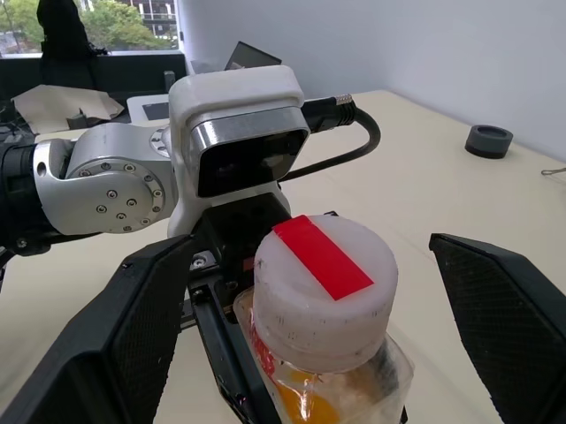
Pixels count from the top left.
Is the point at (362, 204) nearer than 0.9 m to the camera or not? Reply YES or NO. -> YES
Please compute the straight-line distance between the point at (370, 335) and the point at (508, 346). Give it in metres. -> 0.036 m
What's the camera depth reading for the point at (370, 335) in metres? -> 0.098 m
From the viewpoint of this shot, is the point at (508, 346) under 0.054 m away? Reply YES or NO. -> NO
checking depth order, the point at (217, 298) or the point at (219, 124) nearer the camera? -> the point at (219, 124)
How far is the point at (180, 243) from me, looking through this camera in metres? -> 0.093 m
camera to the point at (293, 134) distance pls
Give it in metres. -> 0.129 m
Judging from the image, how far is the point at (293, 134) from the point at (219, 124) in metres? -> 0.028 m
